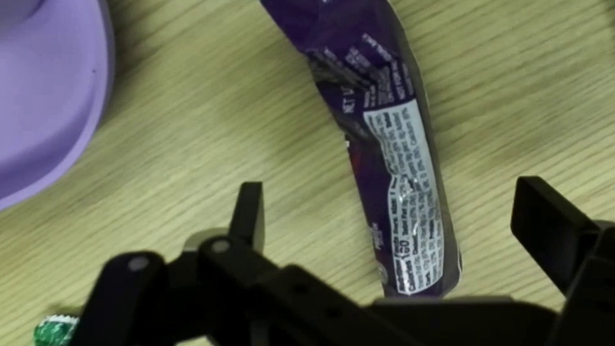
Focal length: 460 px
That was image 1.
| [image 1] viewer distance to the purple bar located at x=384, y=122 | 6.1 inches |
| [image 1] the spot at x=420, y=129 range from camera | 6.1 inches |
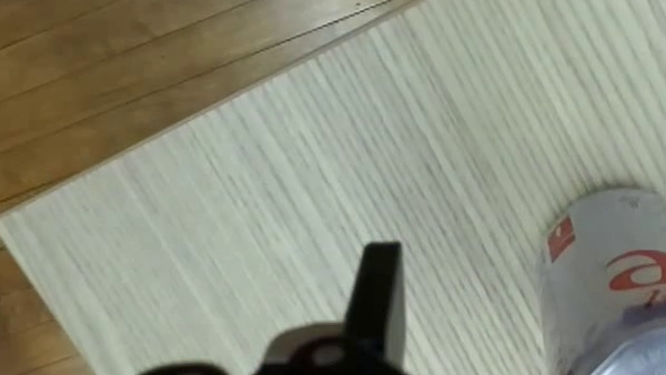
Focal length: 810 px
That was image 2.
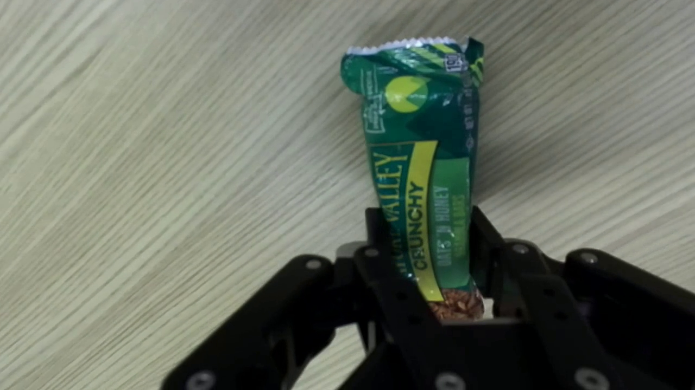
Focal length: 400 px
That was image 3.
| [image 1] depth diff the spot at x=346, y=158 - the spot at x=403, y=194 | 1.1 inches |
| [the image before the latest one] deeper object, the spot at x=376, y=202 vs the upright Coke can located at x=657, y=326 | the spot at x=376, y=202 |
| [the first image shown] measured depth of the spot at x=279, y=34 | 6.9 inches |
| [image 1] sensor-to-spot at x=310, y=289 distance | 3.5 inches |
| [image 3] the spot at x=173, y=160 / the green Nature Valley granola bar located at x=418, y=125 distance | 5.0 inches |
